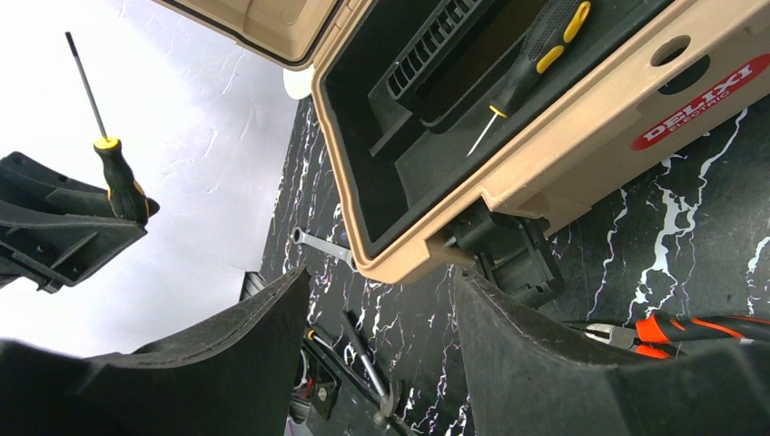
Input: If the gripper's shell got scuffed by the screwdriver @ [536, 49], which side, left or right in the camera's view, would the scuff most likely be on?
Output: right
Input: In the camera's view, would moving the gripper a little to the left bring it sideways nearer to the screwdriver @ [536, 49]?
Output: no
